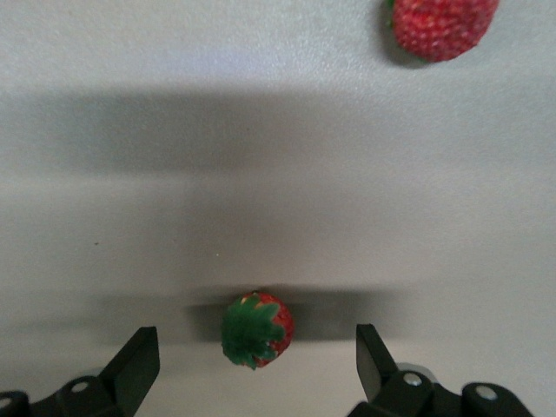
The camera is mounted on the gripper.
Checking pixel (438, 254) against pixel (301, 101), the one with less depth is pixel (301, 101).
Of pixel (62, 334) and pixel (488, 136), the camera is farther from pixel (62, 334).
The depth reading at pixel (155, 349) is 14.7 cm.
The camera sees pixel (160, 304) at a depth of 15.9 cm.
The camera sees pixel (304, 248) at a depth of 14.8 cm.
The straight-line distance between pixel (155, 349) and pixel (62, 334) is 5.6 cm.
